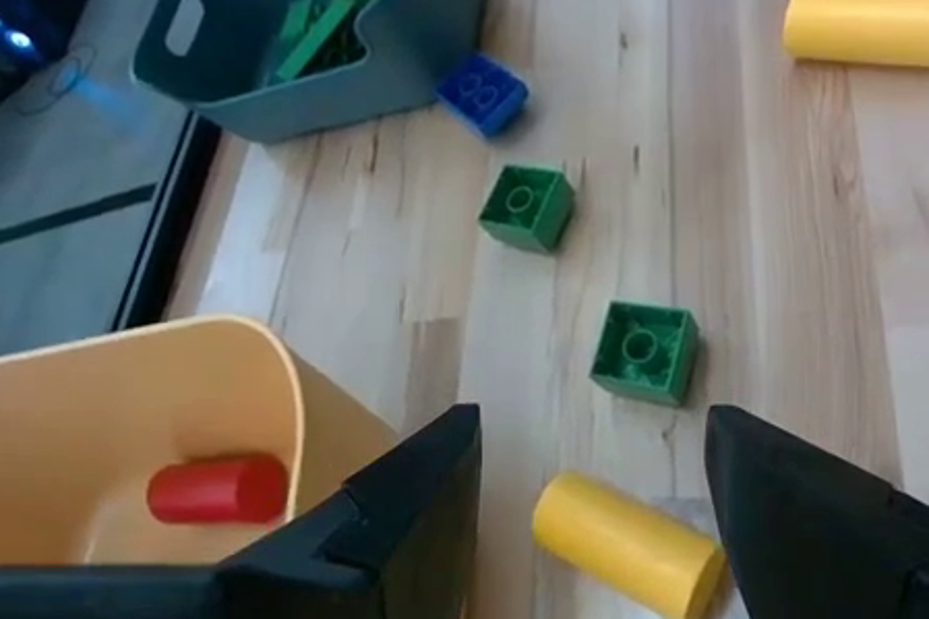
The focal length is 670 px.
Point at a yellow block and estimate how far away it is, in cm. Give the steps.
Position in the image: (625, 543)
Edge pixels: (608, 587), (654, 506)
Size in pixels = √((654 - 608)² + (587 - 506)²) = 93 px
Physical size ≈ 3.1 cm
Distance from the camera = focal length · physical size / size in pixels = 670 · 3.1 / 93 = 22.3 cm
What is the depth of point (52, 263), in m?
2.422
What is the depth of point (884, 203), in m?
0.257
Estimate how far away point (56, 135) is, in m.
2.889
